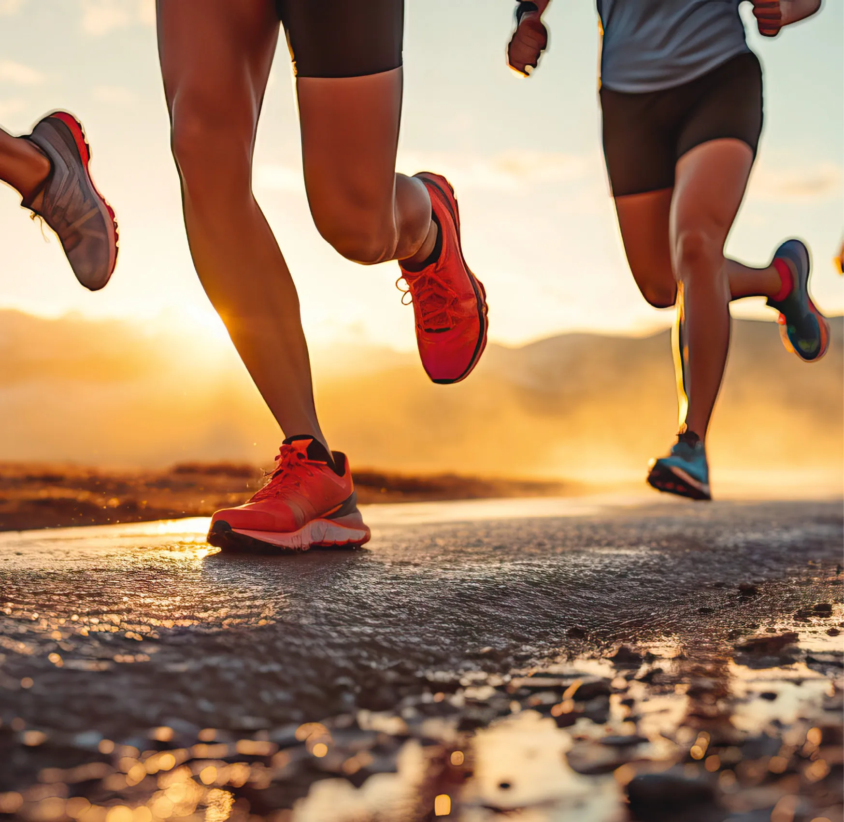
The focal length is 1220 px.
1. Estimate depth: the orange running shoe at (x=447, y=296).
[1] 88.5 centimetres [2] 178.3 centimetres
2
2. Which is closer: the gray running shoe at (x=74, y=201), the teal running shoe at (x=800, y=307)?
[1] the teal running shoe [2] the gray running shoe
2
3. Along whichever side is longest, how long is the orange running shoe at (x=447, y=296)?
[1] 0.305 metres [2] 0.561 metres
1
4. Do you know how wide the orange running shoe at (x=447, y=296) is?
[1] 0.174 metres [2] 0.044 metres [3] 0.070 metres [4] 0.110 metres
4
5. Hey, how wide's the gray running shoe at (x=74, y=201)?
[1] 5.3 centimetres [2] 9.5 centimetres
2
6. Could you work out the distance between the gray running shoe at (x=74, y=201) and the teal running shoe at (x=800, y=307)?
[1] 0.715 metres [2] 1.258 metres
2
